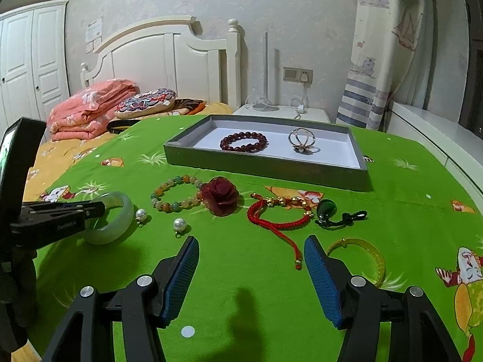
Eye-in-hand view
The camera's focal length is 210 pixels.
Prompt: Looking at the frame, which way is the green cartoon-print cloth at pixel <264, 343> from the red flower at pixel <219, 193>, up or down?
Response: down

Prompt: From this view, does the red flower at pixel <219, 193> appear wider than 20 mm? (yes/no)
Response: yes

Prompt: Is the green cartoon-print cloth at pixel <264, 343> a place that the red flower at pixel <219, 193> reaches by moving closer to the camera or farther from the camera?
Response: closer

